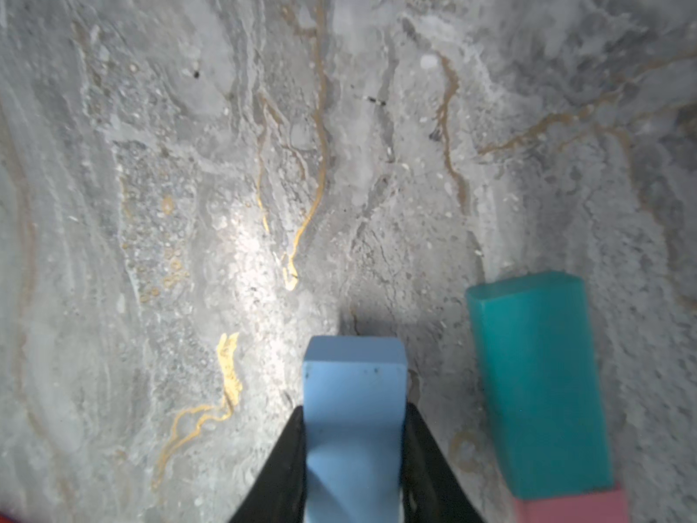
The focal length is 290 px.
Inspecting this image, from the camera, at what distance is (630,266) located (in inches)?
3.54

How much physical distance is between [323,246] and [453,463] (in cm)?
8.6

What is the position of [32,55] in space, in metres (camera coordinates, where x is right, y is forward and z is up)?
(-0.110, 0.103, 0.067)

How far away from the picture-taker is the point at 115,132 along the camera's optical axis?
0.339ft

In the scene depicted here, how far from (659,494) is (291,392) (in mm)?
132

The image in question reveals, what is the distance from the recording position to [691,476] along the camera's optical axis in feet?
0.317

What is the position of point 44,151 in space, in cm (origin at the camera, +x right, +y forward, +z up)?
(-10.9, 10.8, 3.7)

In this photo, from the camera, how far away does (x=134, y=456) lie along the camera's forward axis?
121mm

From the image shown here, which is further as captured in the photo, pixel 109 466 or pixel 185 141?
pixel 109 466

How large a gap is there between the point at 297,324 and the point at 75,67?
0.112 metres

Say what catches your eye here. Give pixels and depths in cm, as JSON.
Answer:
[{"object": "light blue block", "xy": [353, 371], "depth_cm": 7.7}, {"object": "pink block", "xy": [571, 502], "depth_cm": 8.8}, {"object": "teal block", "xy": [539, 385], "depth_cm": 8.3}]

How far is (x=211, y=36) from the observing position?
0.313 feet

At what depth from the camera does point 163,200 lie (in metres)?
0.105

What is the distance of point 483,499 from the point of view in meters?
0.106

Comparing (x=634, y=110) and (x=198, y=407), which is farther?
(x=198, y=407)

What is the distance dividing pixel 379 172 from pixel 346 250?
26 millimetres

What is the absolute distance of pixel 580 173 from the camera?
0.088 metres
